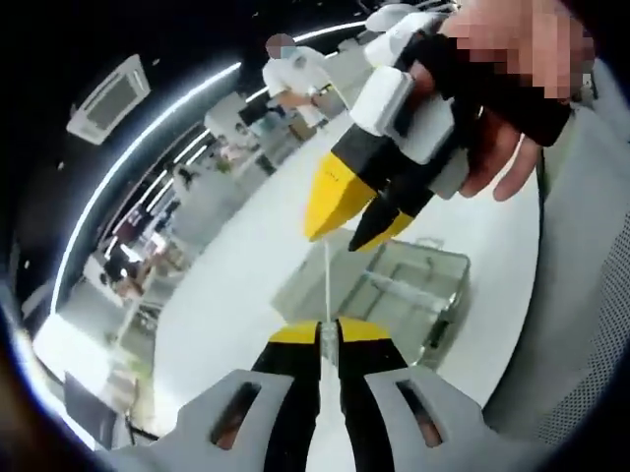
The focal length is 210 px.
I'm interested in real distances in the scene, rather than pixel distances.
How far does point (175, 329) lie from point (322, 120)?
1.579 m

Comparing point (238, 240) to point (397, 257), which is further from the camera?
point (238, 240)

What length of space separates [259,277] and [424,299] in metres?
0.389

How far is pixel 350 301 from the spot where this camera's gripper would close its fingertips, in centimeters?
12.6

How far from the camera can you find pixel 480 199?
0.253m

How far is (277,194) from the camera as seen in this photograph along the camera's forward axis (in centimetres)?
83.7

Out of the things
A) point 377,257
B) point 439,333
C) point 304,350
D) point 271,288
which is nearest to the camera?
point 304,350

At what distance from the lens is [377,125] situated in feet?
0.246

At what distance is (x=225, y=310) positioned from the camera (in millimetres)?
462

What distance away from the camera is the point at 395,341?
0.206 metres

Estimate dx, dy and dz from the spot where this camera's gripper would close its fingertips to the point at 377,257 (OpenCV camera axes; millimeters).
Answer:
(70, -14, 132)

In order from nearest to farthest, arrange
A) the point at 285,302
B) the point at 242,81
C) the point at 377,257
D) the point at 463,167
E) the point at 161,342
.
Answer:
the point at 463,167 → the point at 377,257 → the point at 285,302 → the point at 161,342 → the point at 242,81

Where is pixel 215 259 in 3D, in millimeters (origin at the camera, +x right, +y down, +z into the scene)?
(-454, 129, 780)

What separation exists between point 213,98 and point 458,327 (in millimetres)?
5108

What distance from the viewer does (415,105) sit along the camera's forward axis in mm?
76

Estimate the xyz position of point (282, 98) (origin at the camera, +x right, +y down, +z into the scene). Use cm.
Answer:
(-31.1, -95.4, 130.7)

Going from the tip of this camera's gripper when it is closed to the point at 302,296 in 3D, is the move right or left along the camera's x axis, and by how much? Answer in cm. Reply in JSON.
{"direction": "left", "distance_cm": 3.0}

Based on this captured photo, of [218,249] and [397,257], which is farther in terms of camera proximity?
[218,249]

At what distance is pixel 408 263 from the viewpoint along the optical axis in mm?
264

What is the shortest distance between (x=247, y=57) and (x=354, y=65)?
3721 millimetres

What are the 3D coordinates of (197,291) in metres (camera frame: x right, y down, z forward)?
(-0.487, 0.244, 0.669)

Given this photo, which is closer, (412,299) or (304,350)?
(304,350)

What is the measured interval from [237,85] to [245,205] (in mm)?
4170

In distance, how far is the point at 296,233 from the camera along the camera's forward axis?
508 millimetres

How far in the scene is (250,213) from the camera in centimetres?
87.6

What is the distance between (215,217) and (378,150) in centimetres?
125.9

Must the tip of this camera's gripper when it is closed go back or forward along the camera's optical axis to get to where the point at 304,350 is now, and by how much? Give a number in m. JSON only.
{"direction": "back", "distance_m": 0.049}
